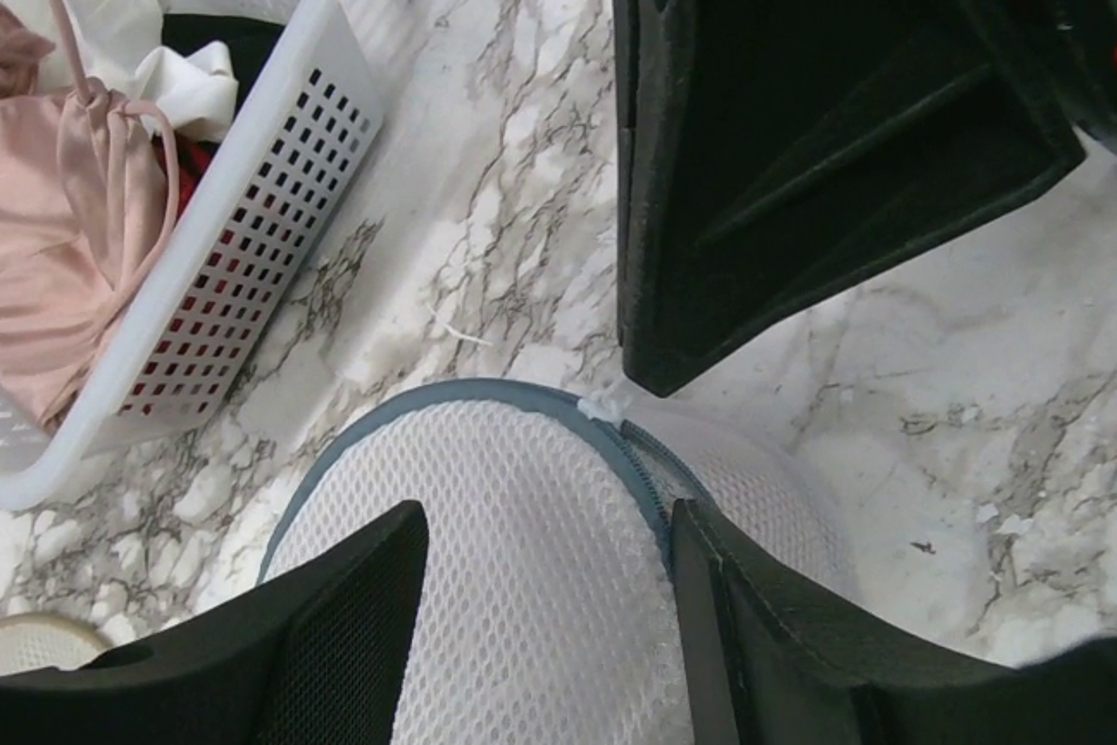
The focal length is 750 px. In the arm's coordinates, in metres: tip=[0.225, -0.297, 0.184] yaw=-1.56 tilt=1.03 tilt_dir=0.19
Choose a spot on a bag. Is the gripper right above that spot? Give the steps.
Bag: pixel (31, 195)
Spot straight below the gripper: (561, 514)
Error right in the picture ≈ -0.253 m
Error up in the picture ≈ 0.133 m
Picture right, in the arm's axes = (cos(yaw), sin(yaw)) = (cos(-1.56), sin(-1.56)) = (0.011, -1.000)
Picture up, in the arm's axes = (-sin(yaw), cos(yaw)) = (1.000, 0.011)
Move = error right · picture right + error up · picture up = -0.253 · (0.011, -1.000) + 0.133 · (1.000, 0.011) = (0.130, 0.254) m
New position = tip + move = (0.225, -0.297) + (0.130, 0.254) = (0.355, -0.043) m
Distance to move = √(0.130² + 0.254²) = 0.285 m
Lined up (within 0.02 m)? 0.285 ≥ 0.02, so no
